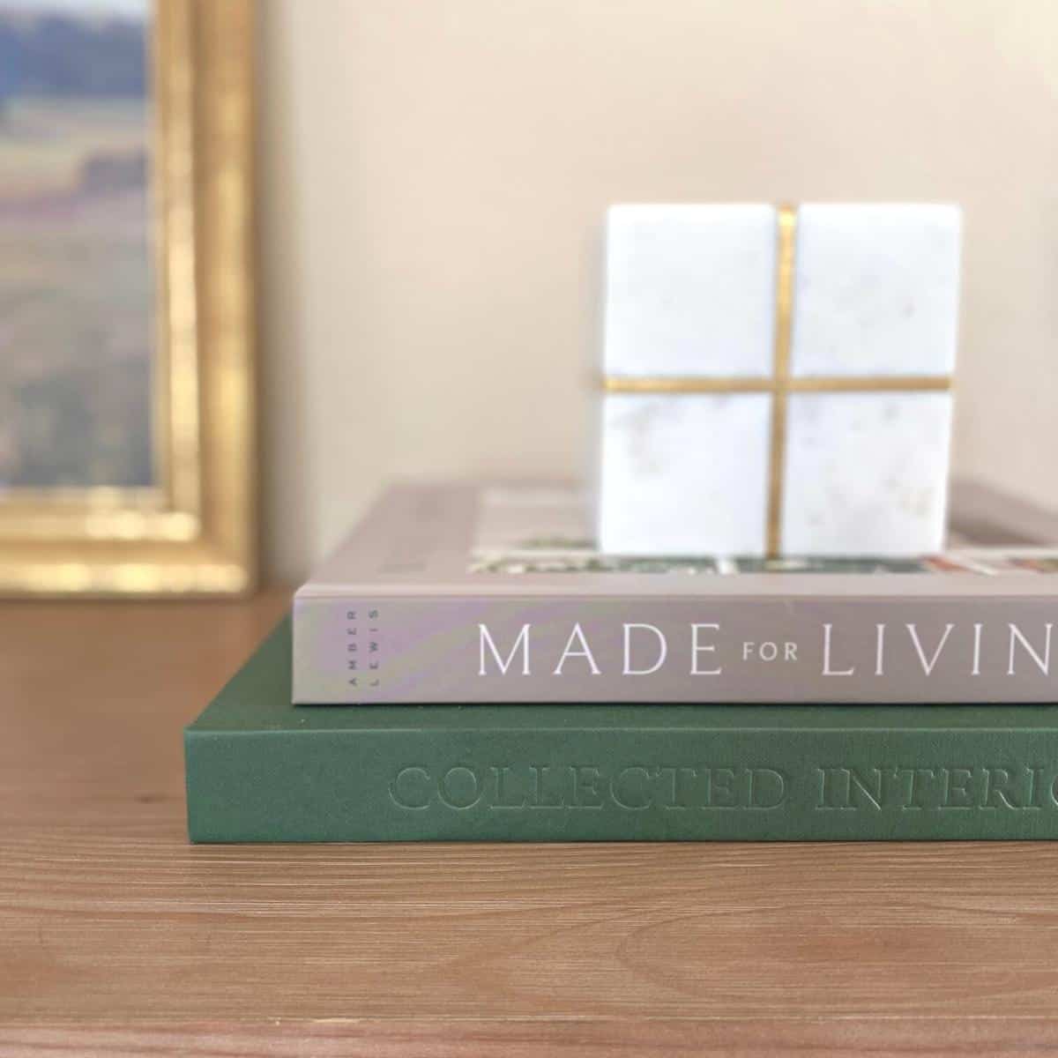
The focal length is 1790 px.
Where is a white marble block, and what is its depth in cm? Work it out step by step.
Location: (778, 385)
Opposite edges: (598, 518), (957, 242)
Span in pixels = √((957 − 598)² + (518 − 242)²) = 453 px
True span ≈ 12.6 cm
Depth = focal length × true span ÷ span in pixels = 1790 × 12.6 ÷ 453 = 49.8 cm
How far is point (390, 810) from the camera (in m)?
0.445
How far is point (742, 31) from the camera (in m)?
0.657
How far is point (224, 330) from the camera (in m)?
0.653
